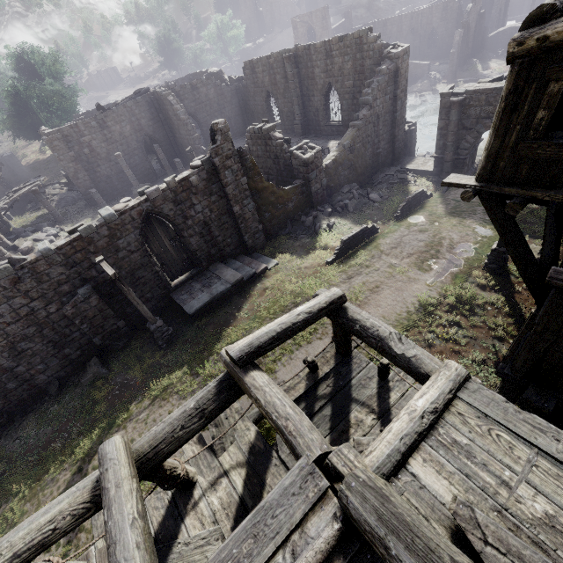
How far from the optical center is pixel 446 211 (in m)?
16.2

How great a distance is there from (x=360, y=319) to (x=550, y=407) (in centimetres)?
404

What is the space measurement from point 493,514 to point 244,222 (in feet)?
47.5

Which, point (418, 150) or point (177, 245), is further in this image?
point (418, 150)

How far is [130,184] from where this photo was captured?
28781 millimetres

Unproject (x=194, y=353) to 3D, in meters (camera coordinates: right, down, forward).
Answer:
(-3.65, 3.02, 11.84)

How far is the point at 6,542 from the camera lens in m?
3.78

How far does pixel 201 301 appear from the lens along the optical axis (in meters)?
13.5

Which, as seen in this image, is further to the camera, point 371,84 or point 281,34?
point 281,34

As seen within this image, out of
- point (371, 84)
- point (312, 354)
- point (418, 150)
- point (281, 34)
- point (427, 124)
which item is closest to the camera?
point (312, 354)

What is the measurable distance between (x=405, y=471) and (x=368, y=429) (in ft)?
10.9

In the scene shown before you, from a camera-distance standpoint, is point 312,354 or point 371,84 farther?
point 371,84

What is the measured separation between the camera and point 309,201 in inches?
731

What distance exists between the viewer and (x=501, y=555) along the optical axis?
239 centimetres

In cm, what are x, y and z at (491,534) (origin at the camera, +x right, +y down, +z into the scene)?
(185, 223, 248)

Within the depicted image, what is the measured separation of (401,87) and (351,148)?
5859mm

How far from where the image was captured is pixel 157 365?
12.0 meters

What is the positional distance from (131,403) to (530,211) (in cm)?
2228

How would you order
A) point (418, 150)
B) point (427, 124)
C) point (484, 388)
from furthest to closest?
1. point (427, 124)
2. point (418, 150)
3. point (484, 388)

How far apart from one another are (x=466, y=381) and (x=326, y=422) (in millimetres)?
3420

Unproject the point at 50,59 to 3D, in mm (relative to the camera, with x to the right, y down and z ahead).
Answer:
(-31505, -30305, 38406)

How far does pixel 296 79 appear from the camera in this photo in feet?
82.9

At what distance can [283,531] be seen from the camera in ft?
9.02
